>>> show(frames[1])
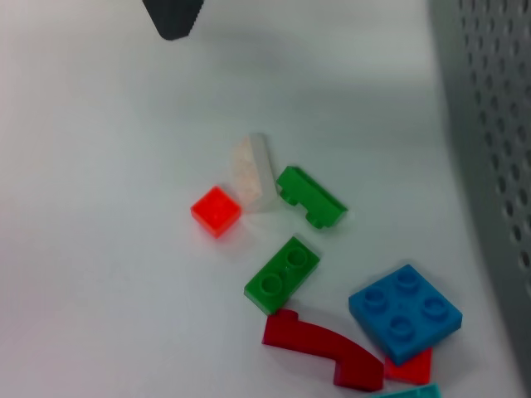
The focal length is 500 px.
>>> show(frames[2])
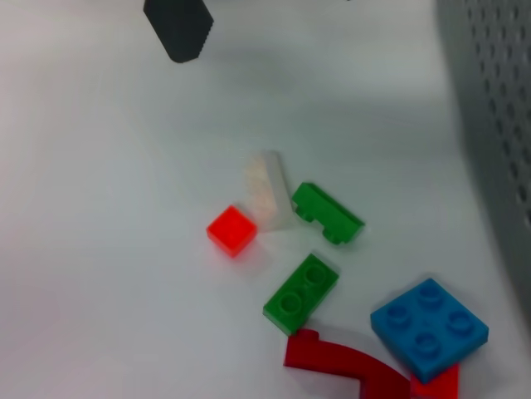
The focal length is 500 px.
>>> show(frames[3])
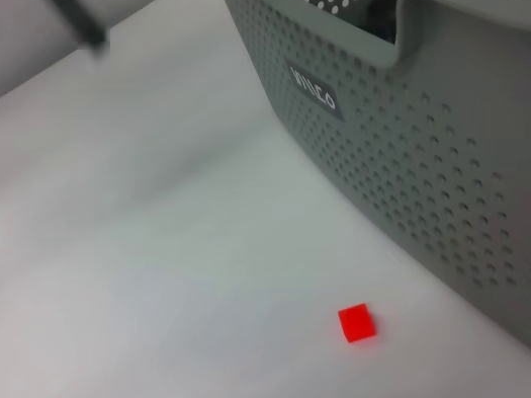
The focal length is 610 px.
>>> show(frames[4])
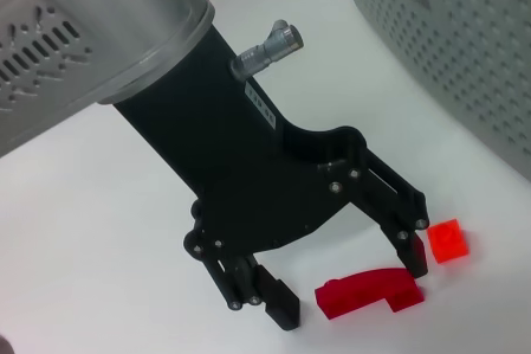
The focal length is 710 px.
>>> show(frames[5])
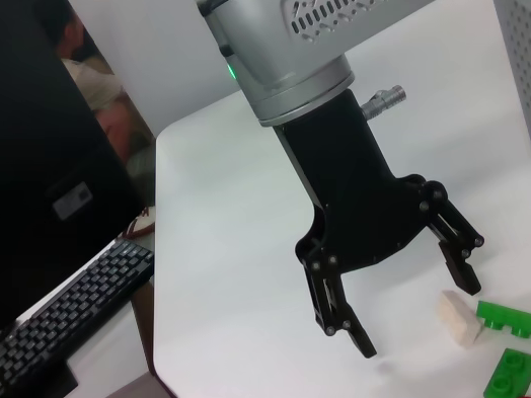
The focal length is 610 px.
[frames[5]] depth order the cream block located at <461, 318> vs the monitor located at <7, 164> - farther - The monitor.
